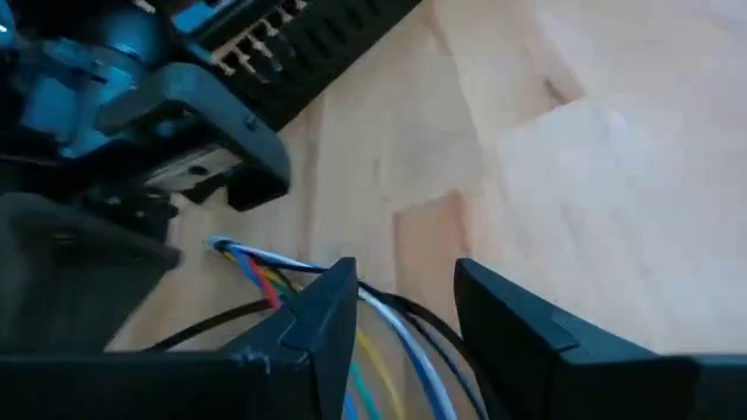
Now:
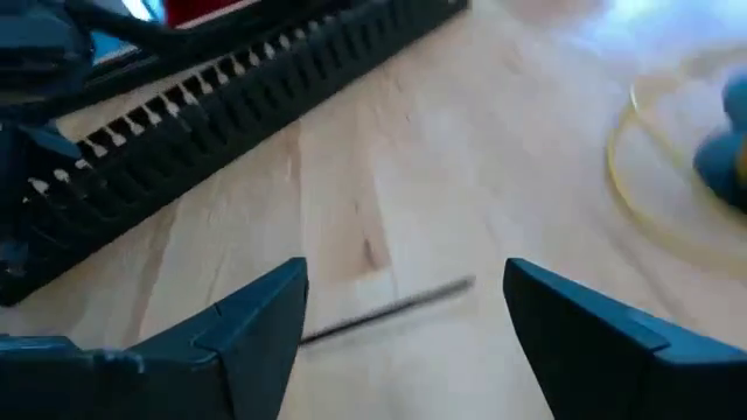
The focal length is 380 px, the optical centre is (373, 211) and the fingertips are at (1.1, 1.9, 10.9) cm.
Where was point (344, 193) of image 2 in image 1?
[510, 45]
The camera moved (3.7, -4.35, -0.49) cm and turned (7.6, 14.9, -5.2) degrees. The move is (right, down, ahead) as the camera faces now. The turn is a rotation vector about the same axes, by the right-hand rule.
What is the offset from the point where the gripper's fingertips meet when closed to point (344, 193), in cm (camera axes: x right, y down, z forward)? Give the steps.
Same point in image 1: (510, 45)
Lens distortion: small
Without the rotation = (510, 45) rotated by (-7.6, -14.9, 5.2) degrees = (413, 117)
Shift in y = 117 − 193 = -76 px
Pixels from centre = 117 − 211 = -94 px
Depth = (focal length × move down − pixels from centre × move ahead) ÷ shift = (380 × (-4.35) − (-94) × (-0.49)) ÷ (-76) = (-1653 − 46.06) ÷ (-76) = -1699.06 ÷ (-76) = 22.4 cm
Right of the camera = (x − centre x) × depth ÷ focal length = (344 − 373) × 22.4 ÷ 380 = -1.7 cm
Down from the camera = (y − centre y) × depth ÷ focal length = (193 − 211) × 22.4 ÷ 380 = -1.1 cm
Offset = (right, down, depth) − fingertips = (-1.7, -1.1, 22.4) − (1.1, 1.9, 10.9) = (-2.8, -3.0, 11.5) cm
Between the fingers? no
